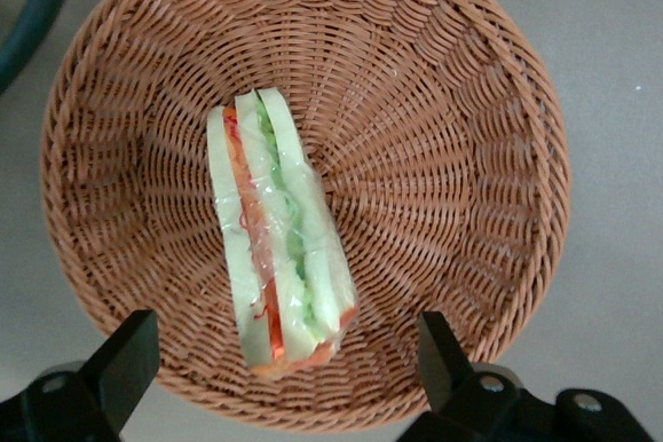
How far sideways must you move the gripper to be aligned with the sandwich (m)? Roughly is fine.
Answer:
Left by 0.01 metres.
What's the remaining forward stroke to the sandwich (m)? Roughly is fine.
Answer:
~0.05 metres.
